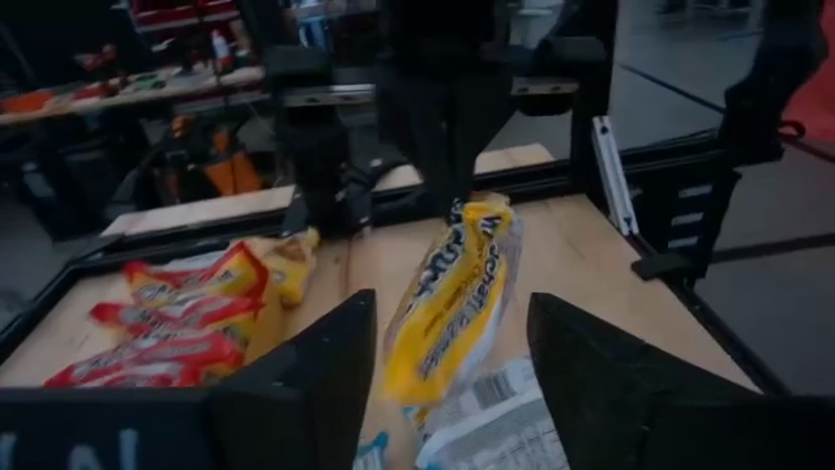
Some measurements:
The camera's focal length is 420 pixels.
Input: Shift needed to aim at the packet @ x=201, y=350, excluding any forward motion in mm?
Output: Left: 171 mm, down: 126 mm.
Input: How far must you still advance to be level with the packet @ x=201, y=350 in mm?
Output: 164 mm.
